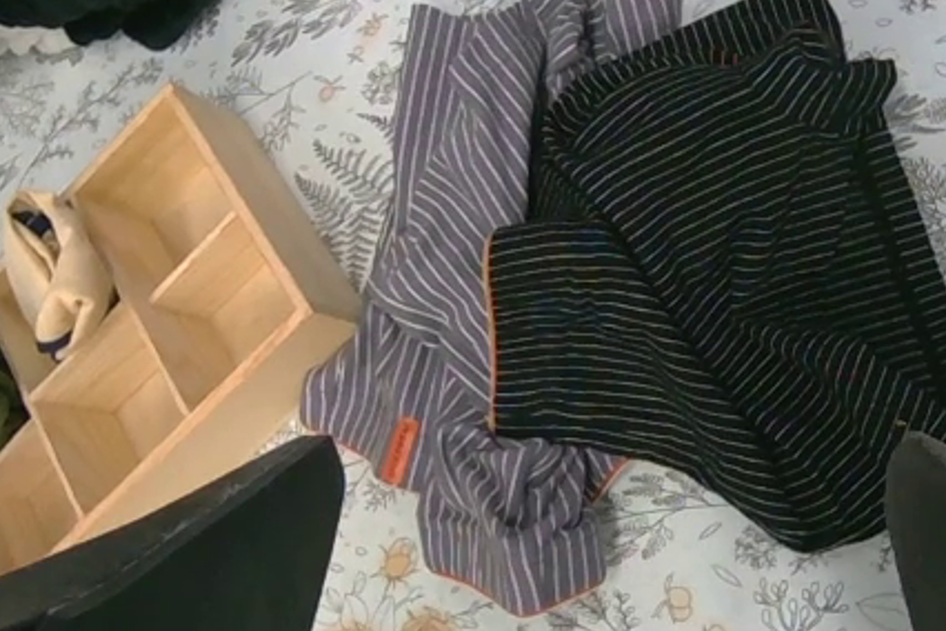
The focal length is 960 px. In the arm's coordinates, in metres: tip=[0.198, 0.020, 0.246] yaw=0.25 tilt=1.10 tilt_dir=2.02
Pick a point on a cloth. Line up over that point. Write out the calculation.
Cloth: at (731, 345)
Spot straight below the gripper: (841, 481)
Offset right in the picture ≈ -0.037 m
Offset up in the picture ≈ 0.052 m
Picture right, in the arm's axes = (cos(yaw), sin(yaw)) = (cos(0.25), sin(0.25)) = (0.969, 0.247)
Picture up, in the arm's axes = (-sin(yaw), cos(yaw)) = (-0.247, 0.969)
Move = offset right · picture right + offset up · picture up = -0.037 · (0.969, 0.247) + 0.052 · (-0.247, 0.969) = (-0.049, 0.041) m
Target = tip + move = (0.198, 0.020) + (-0.049, 0.041) = (0.149, 0.061) m
Distance to move = √((-0.049)² + 0.041²) = 0.064 m
Lined up already (within 0.02 m)? 0.064 ≥ 0.02, so no
